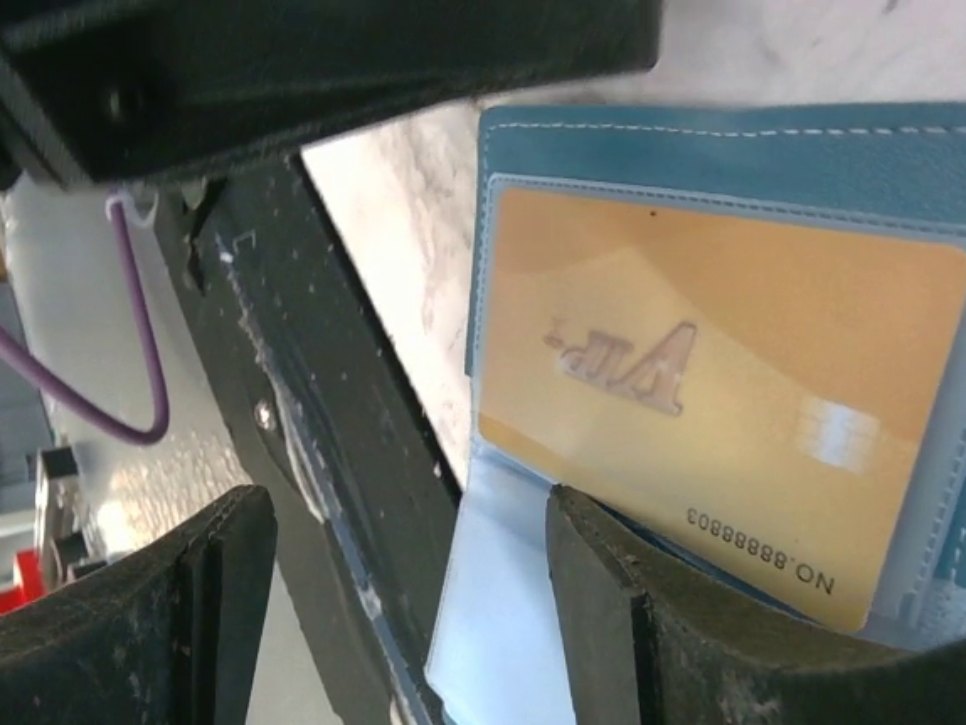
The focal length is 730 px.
Input: Direction check: does moving the gold credit card to the card holder at 956,192 mean going left or right in the image?
Output: Right.
Input: Which direction on screen, down or up, brings the card holder at 956,192 to the gold credit card?
Output: Down.
